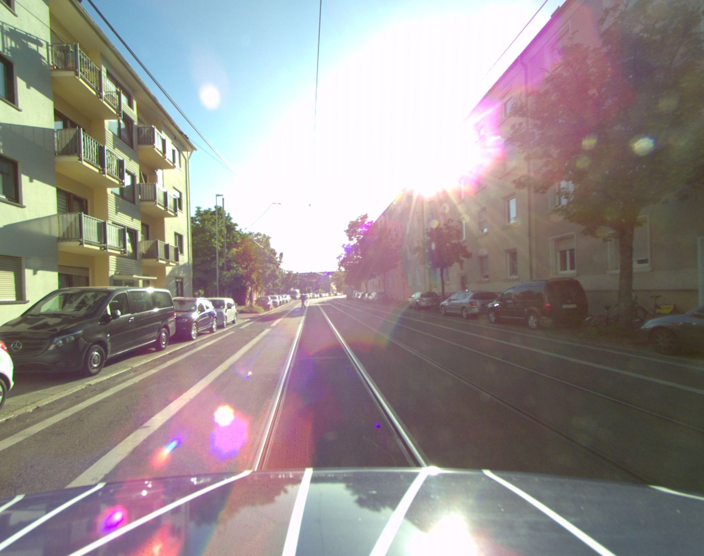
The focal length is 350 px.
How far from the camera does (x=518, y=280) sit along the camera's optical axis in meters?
21.0

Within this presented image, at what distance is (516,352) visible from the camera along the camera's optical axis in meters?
9.59

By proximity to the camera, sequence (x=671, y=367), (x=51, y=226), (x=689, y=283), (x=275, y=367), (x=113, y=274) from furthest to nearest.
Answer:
(x=113, y=274)
(x=689, y=283)
(x=51, y=226)
(x=671, y=367)
(x=275, y=367)

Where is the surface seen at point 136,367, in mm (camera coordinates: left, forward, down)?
(5368, 7852, 2214)

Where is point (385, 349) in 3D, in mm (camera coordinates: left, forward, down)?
(-884, 10049, 2071)

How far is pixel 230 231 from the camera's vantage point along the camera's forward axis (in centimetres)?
3611

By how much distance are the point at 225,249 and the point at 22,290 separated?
2256 centimetres

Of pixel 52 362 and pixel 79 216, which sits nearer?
pixel 52 362

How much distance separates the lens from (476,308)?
59.4ft

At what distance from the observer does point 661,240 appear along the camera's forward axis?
514 inches

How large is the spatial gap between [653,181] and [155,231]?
67.0ft

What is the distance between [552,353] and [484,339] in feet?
9.07

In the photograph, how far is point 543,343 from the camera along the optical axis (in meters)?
11.5

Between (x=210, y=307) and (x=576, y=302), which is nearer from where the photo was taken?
(x=576, y=302)

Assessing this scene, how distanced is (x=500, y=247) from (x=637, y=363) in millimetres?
15058

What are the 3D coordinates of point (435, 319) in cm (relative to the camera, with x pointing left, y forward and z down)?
(-442, 1966, 236)

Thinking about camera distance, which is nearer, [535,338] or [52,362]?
[52,362]

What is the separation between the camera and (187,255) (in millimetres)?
21808

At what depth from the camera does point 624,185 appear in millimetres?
10285

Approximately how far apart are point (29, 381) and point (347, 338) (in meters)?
8.84

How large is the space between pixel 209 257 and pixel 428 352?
2584 cm

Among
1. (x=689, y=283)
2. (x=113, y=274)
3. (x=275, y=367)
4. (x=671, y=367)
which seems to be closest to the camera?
(x=275, y=367)

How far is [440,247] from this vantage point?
23529mm
